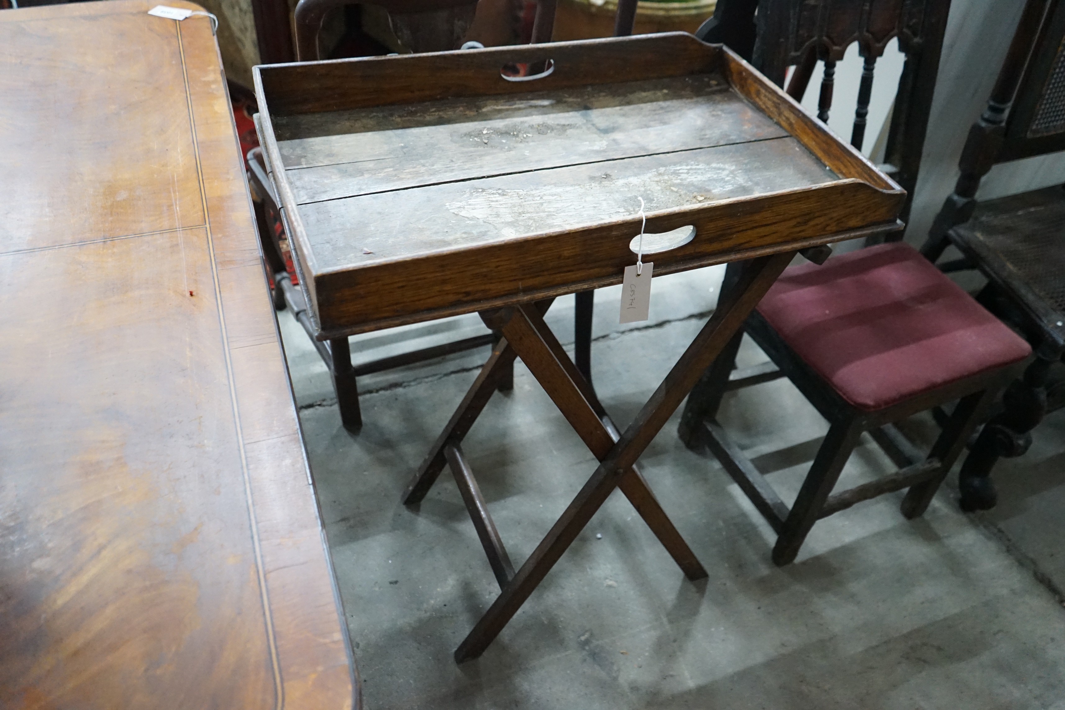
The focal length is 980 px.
* **3D dist the surface at (662, 260) to the wooden butler's tray at (542, 171):** 0.23 m
* **3D dist the tray handle cutout at (662, 241) to the surface at (20, 316):** 0.74 m
* **3D dist the folding x-frame stand at (592, 434) to the wooden table leg at (627, 447):** 0.06 m
* **3D dist the surface at (879, 603) to the surface at (232, 326):** 1.22 m
* **measured depth of the wooden butler's tray:** 1.25 m
* **the wooden table leg at (627, 447) depth from viewpoint:** 1.39 m
* **lens-to-folding x-frame stand distance:** 1.38 m
